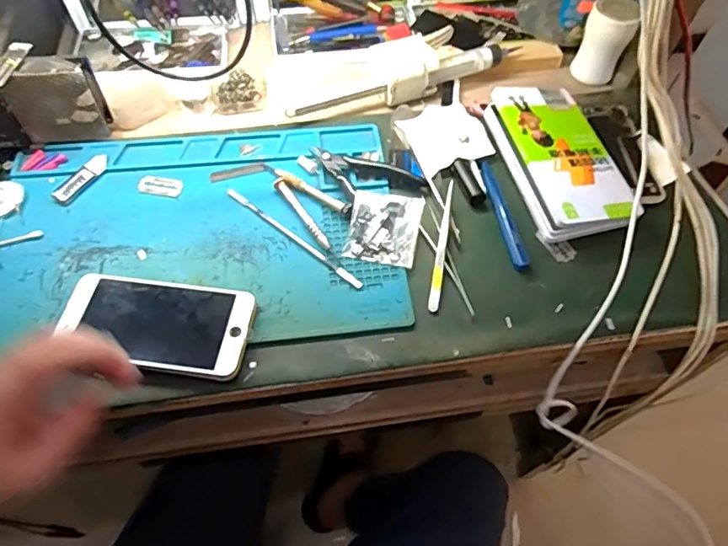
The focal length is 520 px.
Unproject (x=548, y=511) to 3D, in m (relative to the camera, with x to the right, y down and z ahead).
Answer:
(0.405, 0.524, 1.138)

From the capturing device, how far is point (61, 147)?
0.540m

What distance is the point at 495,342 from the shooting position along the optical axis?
0.438 metres

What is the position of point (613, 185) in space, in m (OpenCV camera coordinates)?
(0.245, -0.086, 0.507)

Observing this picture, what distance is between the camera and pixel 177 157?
53.7cm

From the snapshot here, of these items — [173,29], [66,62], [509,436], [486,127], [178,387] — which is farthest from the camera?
[509,436]

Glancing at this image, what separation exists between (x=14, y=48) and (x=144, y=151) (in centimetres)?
14.0

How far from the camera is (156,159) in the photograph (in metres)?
0.536

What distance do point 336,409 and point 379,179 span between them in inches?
9.72

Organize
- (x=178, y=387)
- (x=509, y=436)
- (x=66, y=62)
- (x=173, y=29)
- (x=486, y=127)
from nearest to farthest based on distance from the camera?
(x=178, y=387) < (x=66, y=62) < (x=486, y=127) < (x=173, y=29) < (x=509, y=436)

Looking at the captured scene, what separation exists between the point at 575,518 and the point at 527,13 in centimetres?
100.4

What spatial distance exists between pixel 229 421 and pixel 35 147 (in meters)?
0.349

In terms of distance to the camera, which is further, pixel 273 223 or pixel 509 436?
pixel 509 436

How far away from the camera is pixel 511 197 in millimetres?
528

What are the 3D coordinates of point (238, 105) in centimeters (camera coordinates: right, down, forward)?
(-14.2, -18.9, 58.4)

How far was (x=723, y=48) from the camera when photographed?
1201 mm

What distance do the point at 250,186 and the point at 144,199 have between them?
10.4cm

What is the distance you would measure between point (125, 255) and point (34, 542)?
625 mm

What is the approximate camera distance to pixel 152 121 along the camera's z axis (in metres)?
0.578

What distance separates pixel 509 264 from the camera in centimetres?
48.2

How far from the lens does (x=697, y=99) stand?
1.263 m

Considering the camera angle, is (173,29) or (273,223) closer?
(273,223)

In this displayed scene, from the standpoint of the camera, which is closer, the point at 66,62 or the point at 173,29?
the point at 66,62
